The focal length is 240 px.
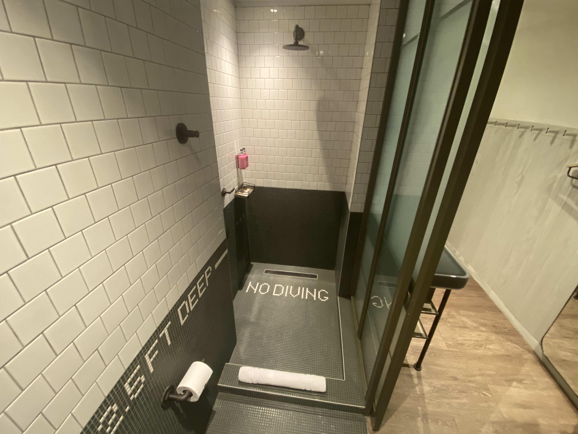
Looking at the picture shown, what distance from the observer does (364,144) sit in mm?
1833

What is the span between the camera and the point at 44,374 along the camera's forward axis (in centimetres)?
57

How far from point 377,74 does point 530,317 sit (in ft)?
7.77

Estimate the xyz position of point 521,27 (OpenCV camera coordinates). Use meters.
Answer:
(2.16, -1.77, 2.24)

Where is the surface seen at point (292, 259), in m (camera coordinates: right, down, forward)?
(0.04, 0.50, 2.85)

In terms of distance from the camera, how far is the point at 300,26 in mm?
1969

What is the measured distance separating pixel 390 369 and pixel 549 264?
170 centimetres

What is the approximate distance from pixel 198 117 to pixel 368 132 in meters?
1.22

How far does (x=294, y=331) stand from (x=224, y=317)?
2.36 ft

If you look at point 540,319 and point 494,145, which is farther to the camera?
point 494,145

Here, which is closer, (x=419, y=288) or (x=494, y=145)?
(x=419, y=288)

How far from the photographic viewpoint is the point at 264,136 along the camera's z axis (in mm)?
2344

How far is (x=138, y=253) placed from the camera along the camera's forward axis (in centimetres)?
84

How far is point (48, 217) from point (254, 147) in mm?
1970

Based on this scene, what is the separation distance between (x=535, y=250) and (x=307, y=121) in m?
2.25

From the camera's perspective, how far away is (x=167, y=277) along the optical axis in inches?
39.6

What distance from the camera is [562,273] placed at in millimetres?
1794

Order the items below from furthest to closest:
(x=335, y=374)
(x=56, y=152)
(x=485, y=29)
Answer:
(x=335, y=374), (x=485, y=29), (x=56, y=152)

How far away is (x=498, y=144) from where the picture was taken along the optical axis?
2549 mm

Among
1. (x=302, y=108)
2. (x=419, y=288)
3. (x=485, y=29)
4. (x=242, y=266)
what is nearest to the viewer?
(x=485, y=29)

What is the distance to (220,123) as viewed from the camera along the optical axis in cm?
182

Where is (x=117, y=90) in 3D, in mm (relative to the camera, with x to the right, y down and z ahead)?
(-508, -373, 710)
